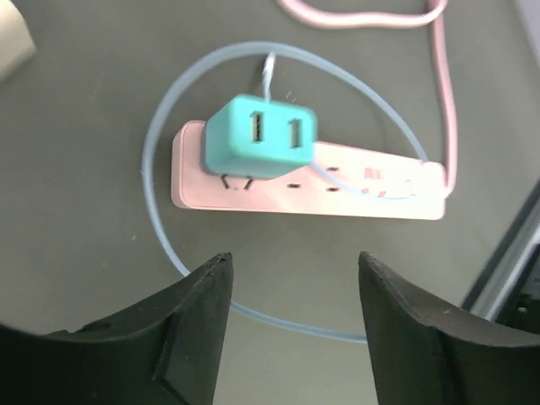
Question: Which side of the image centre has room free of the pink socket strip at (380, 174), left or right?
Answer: left

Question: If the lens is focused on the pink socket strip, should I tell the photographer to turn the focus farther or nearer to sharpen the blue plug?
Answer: nearer

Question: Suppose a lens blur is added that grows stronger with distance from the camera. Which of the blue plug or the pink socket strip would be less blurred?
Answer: the blue plug

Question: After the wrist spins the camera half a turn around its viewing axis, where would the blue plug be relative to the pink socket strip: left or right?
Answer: right

